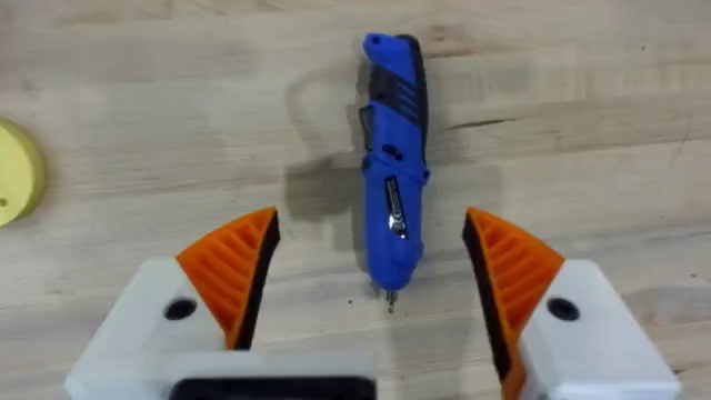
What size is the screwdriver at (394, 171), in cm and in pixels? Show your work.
Actual span: about 20.3 cm
Edge pixels: (391, 36), (398, 290)
Span in pixels = sqrt((398 - 391)^2 + (290 - 36)^2) = 254 px
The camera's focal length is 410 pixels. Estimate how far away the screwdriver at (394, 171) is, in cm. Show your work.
Distance from the camera = focal length * actual span / span in pixels = 410 * 20.3 / 254 = 32.8 cm
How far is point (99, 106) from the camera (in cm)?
32.5
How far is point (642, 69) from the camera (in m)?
0.37
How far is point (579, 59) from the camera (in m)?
0.36
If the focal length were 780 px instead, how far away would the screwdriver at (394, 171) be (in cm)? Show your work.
Distance from the camera = focal length * actual span / span in pixels = 780 * 20.3 / 254 = 62.3 cm
